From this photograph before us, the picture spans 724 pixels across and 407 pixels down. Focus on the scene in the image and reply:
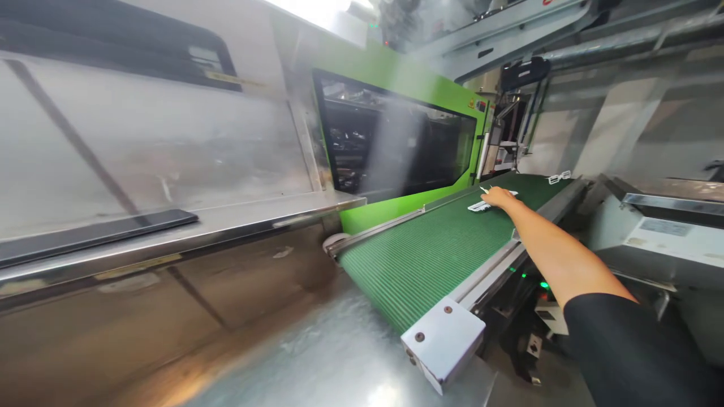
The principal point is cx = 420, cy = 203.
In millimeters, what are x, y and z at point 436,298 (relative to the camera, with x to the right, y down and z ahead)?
(28, 219, 312)

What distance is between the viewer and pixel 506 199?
18.56 inches

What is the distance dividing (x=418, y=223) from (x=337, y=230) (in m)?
0.259

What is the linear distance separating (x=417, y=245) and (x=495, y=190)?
31.1 cm

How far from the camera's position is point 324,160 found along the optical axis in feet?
1.541

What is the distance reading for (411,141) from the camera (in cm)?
101.0

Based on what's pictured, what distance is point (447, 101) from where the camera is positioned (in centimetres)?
81.2

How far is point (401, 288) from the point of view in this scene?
342 millimetres

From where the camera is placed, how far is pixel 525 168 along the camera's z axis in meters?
2.959

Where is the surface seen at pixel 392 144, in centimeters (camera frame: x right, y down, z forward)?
(-16.2, -44.7, 102.9)

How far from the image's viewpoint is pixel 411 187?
3.812ft

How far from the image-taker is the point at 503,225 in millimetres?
556

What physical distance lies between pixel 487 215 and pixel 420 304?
418 mm

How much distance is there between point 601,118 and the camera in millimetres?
2147

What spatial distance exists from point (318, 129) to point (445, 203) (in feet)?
1.606

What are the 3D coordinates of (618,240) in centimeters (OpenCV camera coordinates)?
(56.5, 14.3, 51.3)
